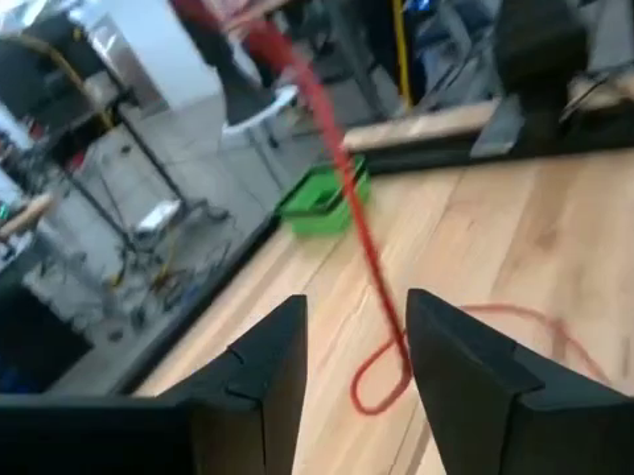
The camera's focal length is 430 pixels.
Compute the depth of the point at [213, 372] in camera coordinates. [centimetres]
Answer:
6 cm
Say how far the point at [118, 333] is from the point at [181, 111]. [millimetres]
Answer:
3625 mm
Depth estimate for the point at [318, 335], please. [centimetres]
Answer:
44 cm
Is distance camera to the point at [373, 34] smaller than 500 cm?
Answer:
Yes
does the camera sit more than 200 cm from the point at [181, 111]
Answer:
Yes
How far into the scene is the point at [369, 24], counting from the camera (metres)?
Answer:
2.56 m
